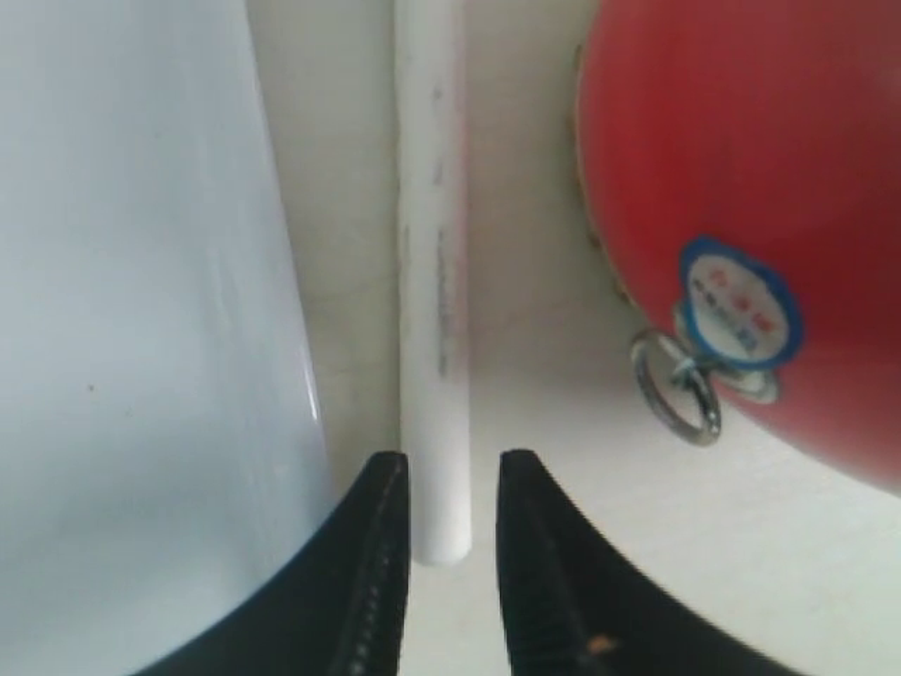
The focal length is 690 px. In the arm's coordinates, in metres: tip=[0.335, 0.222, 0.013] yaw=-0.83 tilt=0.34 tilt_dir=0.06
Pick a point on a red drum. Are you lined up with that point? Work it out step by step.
Red drum: at (739, 120)
Going straight down, the gripper lands at: (428, 460)
Gap right in the image ~ 0.024 m
Gap up in the image ~ 0.060 m
Image right, in the arm's axes = (cos(yaw), sin(yaw)) = (cos(-0.83), sin(-0.83)) = (0.675, -0.738)
Image up, in the arm's axes = (-sin(yaw), cos(yaw)) = (0.738, 0.675)
Move = gap right * image right + gap up * image up = 0.024 * (0.675, -0.738) + 0.060 * (0.738, 0.675) = (0.060, 0.023) m
New position = tip + move = (0.335, 0.222) + (0.060, 0.023) = (0.395, 0.245) m
Length of the move = sqrt(0.060**2 + 0.023**2) = 0.064 m
Lined up (within 0.02 m)? 0.064 >= 0.02, so no
